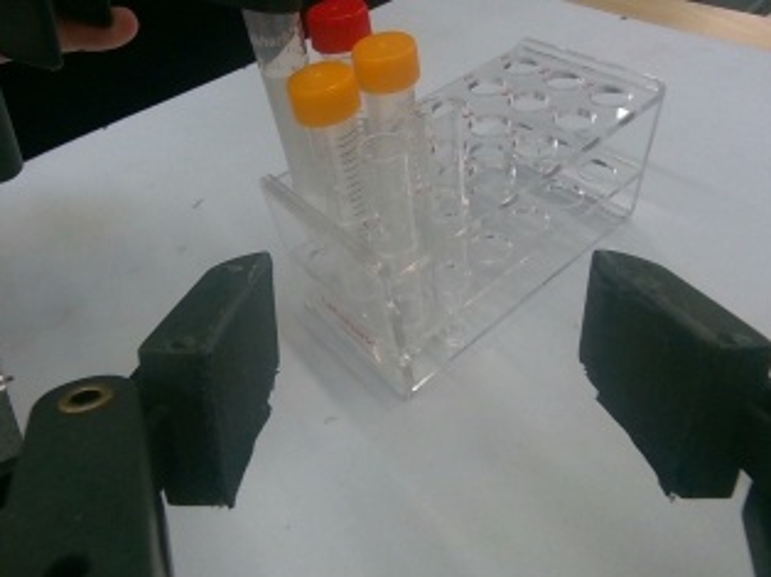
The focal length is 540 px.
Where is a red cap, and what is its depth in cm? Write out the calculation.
Position in the image: (340, 30)
Edge pixels: (308, 27), (369, 27)
Size in pixels = 369 - 308 = 61 px
Physical size ≈ 2.0 cm
Distance = focal length × physical size / size in pixels = 540 × 2.0 / 61 = 17.7 cm
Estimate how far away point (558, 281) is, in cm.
25.2
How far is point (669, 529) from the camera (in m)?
0.174
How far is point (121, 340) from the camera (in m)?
0.263
